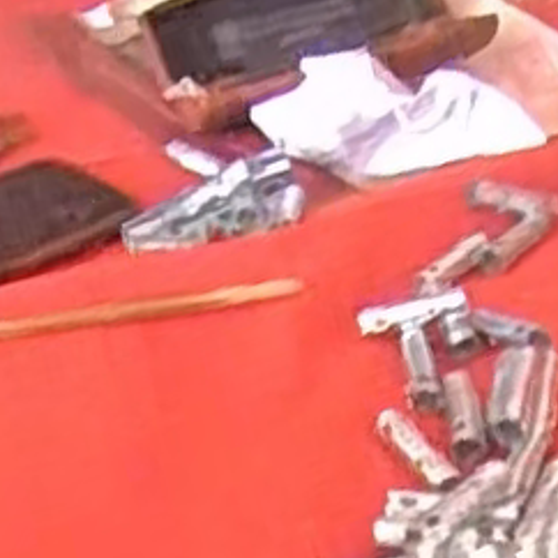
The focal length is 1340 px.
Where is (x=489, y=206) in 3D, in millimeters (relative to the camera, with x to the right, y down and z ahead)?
(86, -29, 541)

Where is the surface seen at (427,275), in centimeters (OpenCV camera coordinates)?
(5.6, -0.1, 50.5)

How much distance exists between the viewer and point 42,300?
0.49 m

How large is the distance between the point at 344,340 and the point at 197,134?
0.19 metres

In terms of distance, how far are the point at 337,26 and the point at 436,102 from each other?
6.84 inches

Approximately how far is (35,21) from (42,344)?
1.105ft

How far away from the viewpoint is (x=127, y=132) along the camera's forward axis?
2.168ft

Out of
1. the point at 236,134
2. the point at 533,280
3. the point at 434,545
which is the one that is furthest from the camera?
the point at 236,134

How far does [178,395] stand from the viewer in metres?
0.48

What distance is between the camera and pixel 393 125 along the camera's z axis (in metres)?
0.58

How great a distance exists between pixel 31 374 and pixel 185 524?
0.252ft

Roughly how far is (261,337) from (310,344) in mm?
18

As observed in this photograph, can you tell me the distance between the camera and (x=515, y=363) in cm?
44.3

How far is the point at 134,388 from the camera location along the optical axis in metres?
0.48

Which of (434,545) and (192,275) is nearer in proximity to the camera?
(434,545)

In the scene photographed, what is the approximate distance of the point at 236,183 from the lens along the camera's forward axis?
55.2cm

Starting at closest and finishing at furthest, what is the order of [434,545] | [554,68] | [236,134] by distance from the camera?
[434,545]
[236,134]
[554,68]

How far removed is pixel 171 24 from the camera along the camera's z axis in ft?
2.33

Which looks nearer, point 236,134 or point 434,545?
point 434,545

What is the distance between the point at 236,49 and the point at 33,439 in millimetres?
304

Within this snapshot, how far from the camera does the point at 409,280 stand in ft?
1.65

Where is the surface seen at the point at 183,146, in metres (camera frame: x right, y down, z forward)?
(-0.045, -0.063, 0.630)

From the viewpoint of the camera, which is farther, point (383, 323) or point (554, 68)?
point (554, 68)
